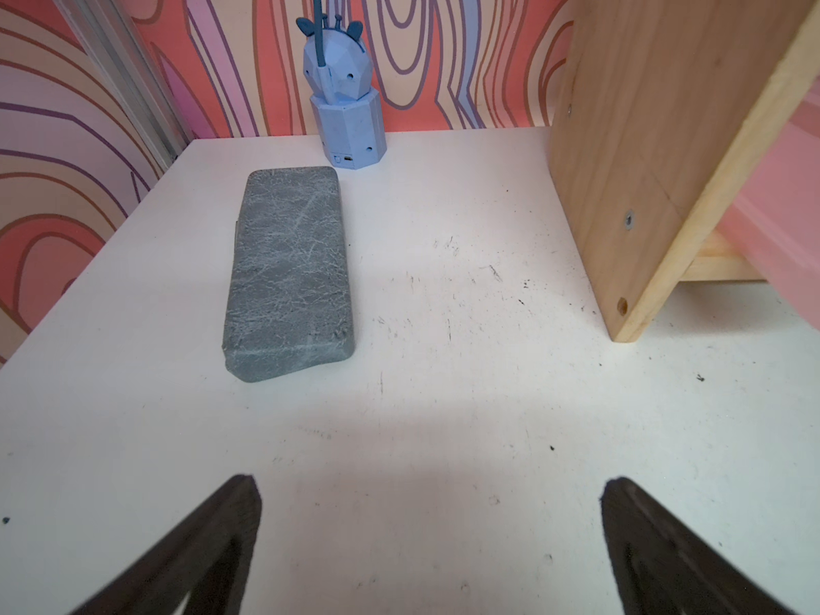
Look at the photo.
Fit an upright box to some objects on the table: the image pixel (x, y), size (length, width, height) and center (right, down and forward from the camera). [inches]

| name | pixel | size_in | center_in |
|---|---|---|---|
| gray rectangular block | [289, 308] | [6.1, 2.5, 1.5] | [-2.9, -1.1, 9.3] |

